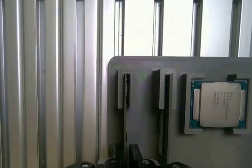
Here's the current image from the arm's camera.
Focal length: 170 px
Width of the processor chip located at x=218, y=104 please. Answer: It measures about 38 mm.
camera to the ram located at x=126, y=104 distance pls Answer: Its depth is about 153 mm.
